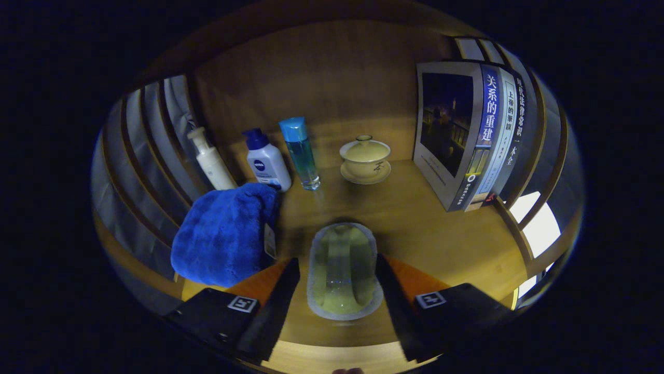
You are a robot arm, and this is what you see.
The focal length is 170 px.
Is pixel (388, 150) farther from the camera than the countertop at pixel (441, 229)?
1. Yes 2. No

1.

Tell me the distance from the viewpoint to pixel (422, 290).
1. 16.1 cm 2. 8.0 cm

2.

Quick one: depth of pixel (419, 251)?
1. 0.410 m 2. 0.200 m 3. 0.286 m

2.

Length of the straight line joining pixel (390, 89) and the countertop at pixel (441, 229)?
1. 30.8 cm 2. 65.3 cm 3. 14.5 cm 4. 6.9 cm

1.

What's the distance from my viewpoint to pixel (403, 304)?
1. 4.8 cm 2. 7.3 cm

2.

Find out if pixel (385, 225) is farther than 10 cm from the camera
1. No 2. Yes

2.

